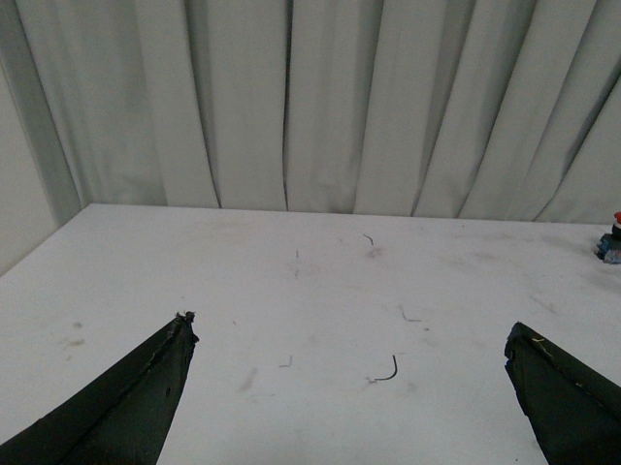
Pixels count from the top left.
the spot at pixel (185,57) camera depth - 21.5 inches
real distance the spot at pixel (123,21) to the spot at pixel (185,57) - 3.7 inches
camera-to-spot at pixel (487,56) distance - 21.5 inches
